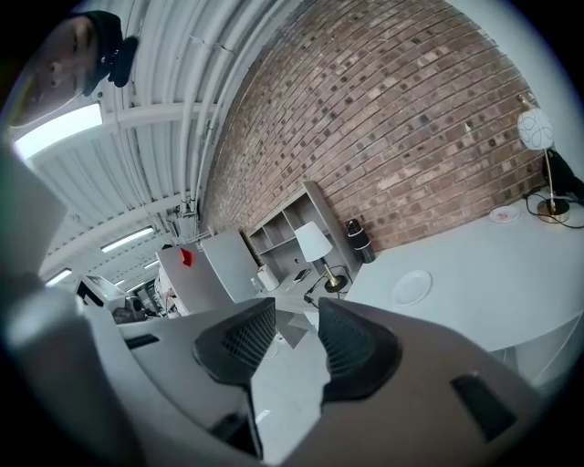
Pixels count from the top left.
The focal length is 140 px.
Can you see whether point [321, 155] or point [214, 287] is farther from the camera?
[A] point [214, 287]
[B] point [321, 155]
[A] point [214, 287]
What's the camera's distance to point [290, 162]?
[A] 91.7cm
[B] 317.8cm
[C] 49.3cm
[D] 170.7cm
[A] 91.7cm
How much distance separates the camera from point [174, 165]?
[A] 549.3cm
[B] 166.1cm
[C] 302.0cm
[B] 166.1cm
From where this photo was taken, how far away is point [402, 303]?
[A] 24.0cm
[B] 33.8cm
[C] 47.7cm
[B] 33.8cm
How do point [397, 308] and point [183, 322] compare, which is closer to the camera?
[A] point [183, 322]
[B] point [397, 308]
[A] point [183, 322]
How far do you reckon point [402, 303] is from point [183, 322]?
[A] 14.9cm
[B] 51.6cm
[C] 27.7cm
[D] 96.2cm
[B] 51.6cm
